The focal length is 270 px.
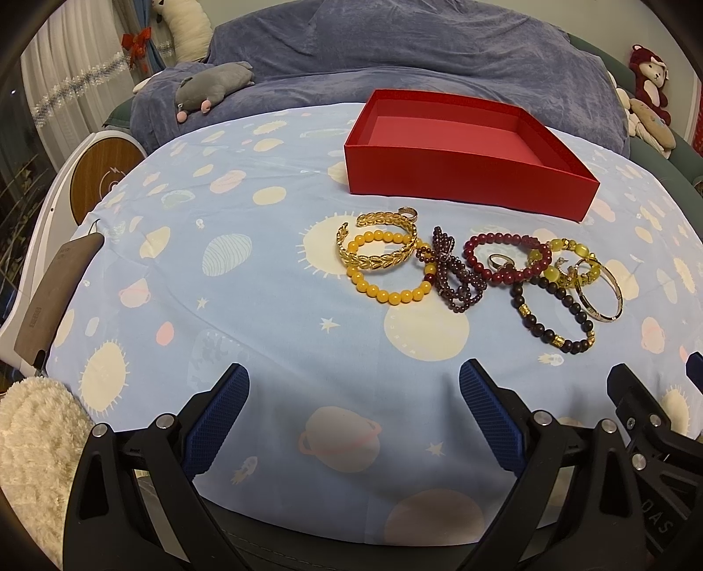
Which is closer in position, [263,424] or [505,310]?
[263,424]

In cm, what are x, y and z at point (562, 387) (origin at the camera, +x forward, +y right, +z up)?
(11.4, 12.2, -5.9)

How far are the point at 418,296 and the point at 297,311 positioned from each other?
0.074 m

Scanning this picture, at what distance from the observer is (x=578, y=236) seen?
18.5 cm

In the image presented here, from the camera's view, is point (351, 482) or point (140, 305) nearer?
point (351, 482)

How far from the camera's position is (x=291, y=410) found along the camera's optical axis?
12.5 cm

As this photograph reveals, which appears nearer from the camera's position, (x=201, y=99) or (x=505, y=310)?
(x=505, y=310)

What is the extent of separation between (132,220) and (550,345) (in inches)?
17.96

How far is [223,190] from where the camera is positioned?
26.8cm

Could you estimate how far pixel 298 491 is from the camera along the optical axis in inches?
3.87

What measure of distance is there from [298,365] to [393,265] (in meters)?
0.088

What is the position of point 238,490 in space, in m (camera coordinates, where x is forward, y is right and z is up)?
(0.097, -0.057, -0.102)

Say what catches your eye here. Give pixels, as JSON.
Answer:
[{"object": "tangled dark garnet bead strand", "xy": [457, 277]}, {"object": "yellow bead bracelet", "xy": [387, 275]}]

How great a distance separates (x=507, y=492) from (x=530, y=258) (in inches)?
6.15

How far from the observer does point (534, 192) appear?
0.188 metres

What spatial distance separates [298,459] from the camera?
0.109 meters

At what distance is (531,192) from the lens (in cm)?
18.9

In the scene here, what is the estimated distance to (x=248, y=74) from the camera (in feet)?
3.111
